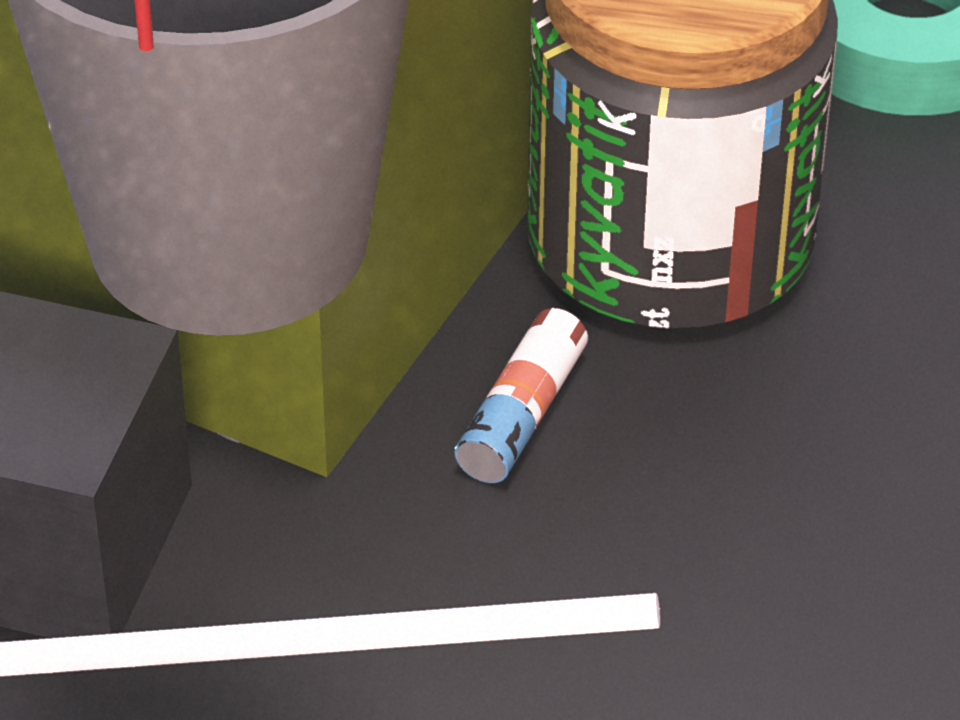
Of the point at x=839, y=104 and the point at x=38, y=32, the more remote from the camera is the point at x=839, y=104.
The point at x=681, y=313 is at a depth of 807 millimetres.
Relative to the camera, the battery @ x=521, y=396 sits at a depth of 783 millimetres.
